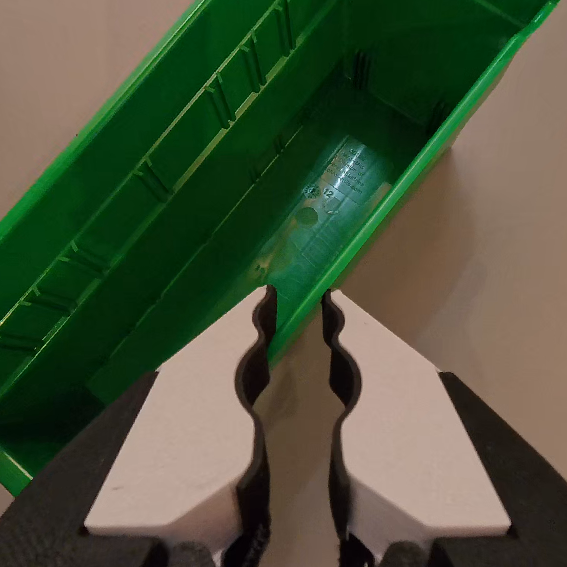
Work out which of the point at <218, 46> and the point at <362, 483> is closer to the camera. The point at <362, 483> is nearer the lens.
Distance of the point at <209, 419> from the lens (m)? Somewhere near 0.079 m.
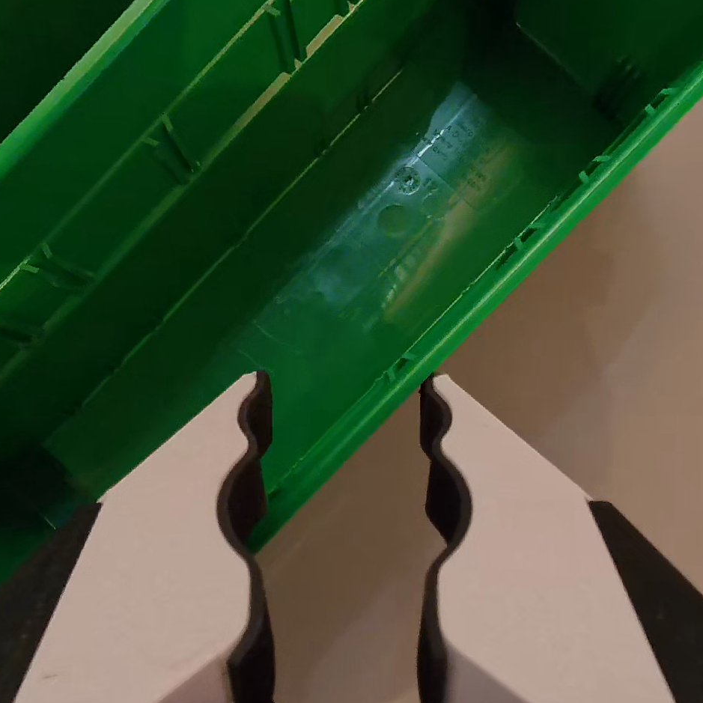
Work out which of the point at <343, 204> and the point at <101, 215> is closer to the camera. The point at <101, 215> is nearer the lens.
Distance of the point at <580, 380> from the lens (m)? Somewhere near 0.229 m.
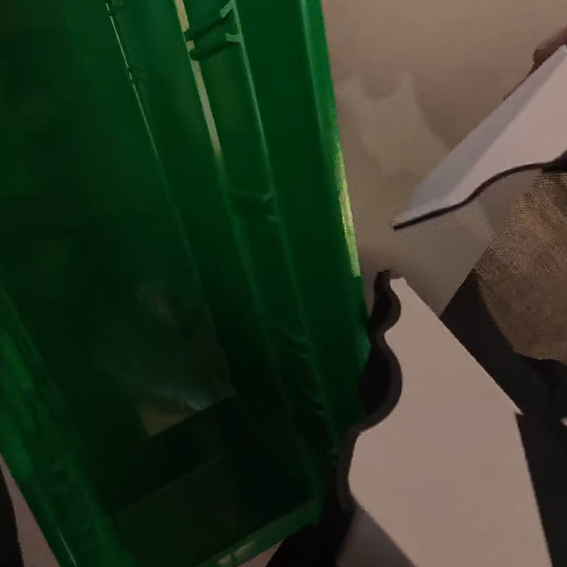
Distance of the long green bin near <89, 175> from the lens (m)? Somewhere near 0.170 m.
